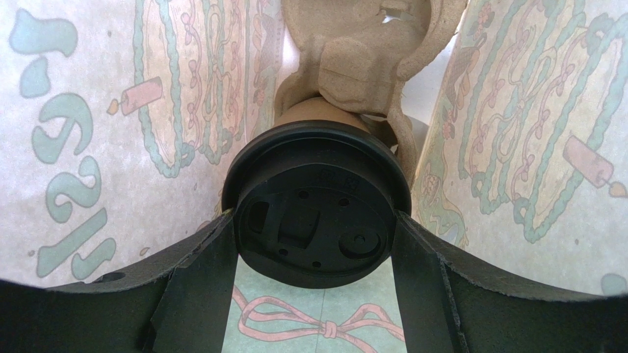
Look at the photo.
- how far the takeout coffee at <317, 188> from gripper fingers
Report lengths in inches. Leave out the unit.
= 1.0
